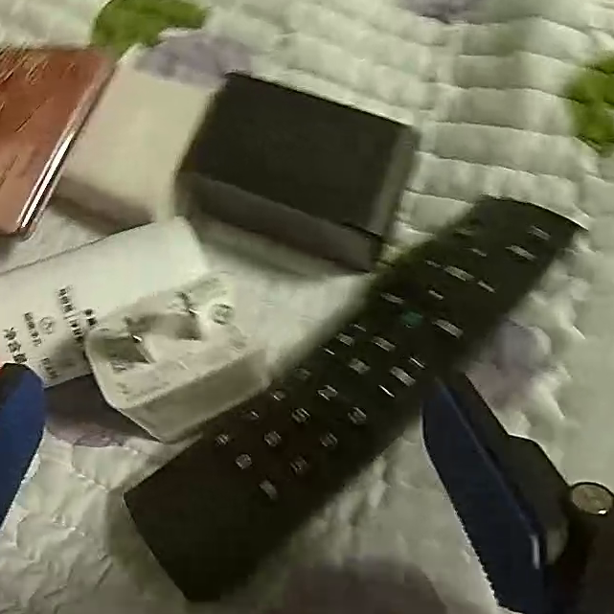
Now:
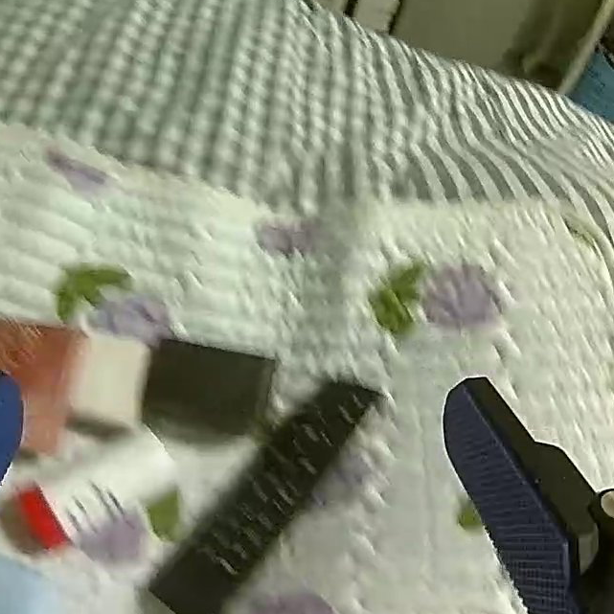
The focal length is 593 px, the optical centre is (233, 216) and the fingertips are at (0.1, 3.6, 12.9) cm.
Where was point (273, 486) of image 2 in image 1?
[379, 355]
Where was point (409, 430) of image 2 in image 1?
[611, 299]
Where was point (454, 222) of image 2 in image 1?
out of view
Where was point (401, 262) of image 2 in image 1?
[610, 49]
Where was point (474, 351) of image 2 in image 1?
out of view
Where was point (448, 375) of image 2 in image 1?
out of view
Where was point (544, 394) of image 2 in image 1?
out of view
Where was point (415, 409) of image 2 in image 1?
out of view
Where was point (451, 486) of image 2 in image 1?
out of view
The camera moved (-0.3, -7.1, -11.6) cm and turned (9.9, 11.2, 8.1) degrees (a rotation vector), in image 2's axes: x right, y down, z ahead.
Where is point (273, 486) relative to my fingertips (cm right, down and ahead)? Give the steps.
Same point in image 1: (379, 355)
Lens distortion: too large to triangulate
Depth ≈ 26.5 cm
Right of the camera ≈ 1.9 cm
Down from the camera ≈ 13.1 cm
From the fingertips = (right, down, depth) - fingertips = (1.9, 13.1, 26.5) - (0.1, 3.6, 12.9) = (1.8, 9.5, 13.6) cm
Would closing now pinch that exact spot? no
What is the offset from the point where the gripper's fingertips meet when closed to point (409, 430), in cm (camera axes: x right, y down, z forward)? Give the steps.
Same point in image 1: (611, 299)
Lens distortion: too large to triangulate
Depth ≈ 27.9 cm
Right of the camera ≈ 9.0 cm
Down from the camera ≈ 11.0 cm
From the fingertips = (right, down, depth) - fingertips = (9.0, 11.0, 27.9) - (0.1, 3.6, 12.9) = (8.9, 7.4, 15.0) cm
Would closing now pinch that exact spot? no
